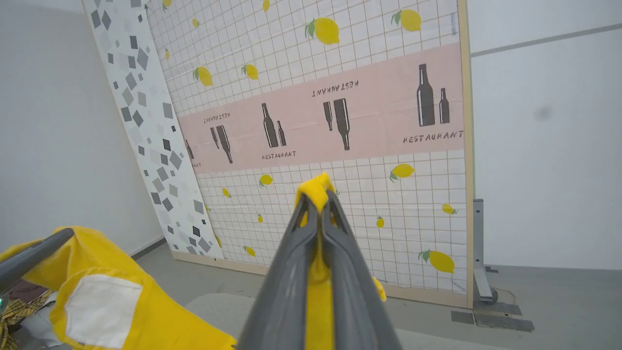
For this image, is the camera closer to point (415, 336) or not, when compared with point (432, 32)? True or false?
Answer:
true
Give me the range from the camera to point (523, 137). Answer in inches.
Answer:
30.7 inches or so.
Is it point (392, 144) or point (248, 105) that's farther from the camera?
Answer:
Point (248, 105) is the farther one.
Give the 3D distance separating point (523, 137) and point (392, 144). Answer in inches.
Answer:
Approximately 17.0 inches.
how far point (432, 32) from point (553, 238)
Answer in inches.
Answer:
Approximately 32.8 inches.
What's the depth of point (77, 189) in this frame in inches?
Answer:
Somewhere near 59.4 inches.
